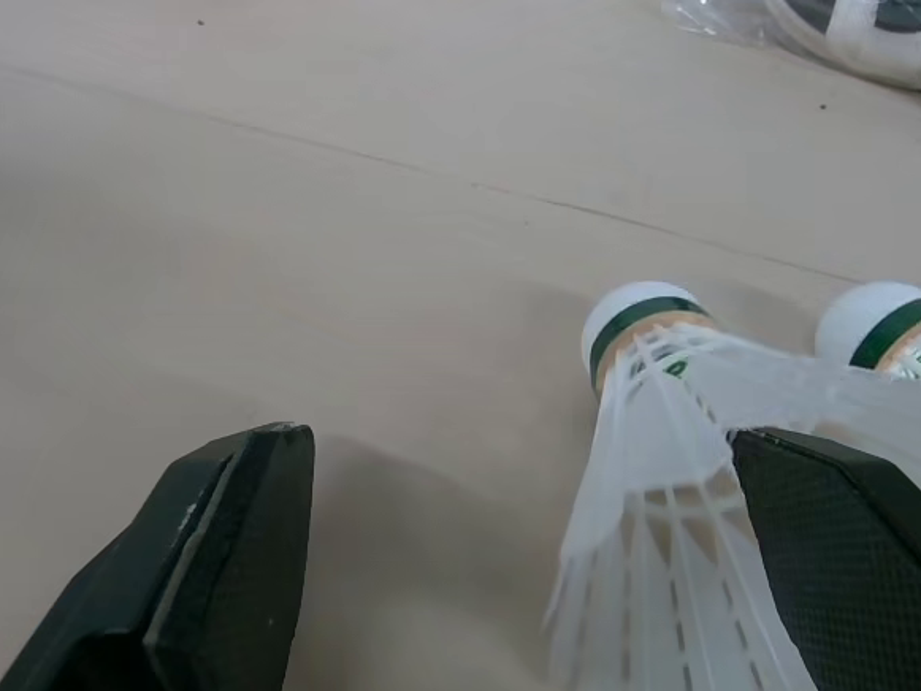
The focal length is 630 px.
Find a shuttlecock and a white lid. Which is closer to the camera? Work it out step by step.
Shuttlecock: at (669, 634), depth ≈ 10.2 cm
White lid: at (866, 305), depth ≈ 14.7 cm
Depths: 10.2 < 14.7
Closer to the camera: shuttlecock
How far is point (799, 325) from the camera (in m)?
0.168
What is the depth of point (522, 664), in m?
0.100
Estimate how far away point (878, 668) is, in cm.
6.5
